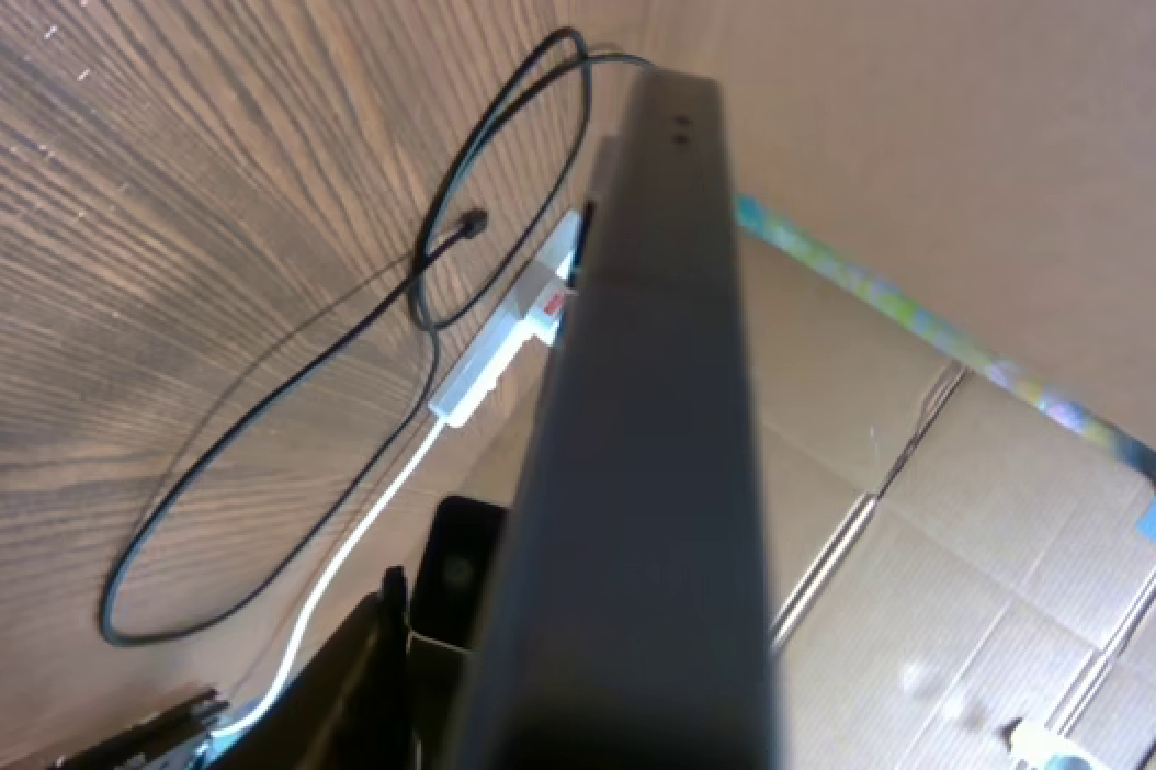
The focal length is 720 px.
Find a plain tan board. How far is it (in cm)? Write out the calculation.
Location: (1005, 488)
Endpoints: (992, 576), (1080, 439)
Size in the image = √((1080 − 992)² + (576 − 439)²) = 163 px
True size ≈ 20.9 cm
Depth = focal length × true size ÷ size in the image = 720 × 20.9 ÷ 163 = 92.3 cm
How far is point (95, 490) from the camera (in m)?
0.270
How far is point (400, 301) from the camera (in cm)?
40.7
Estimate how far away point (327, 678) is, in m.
0.068
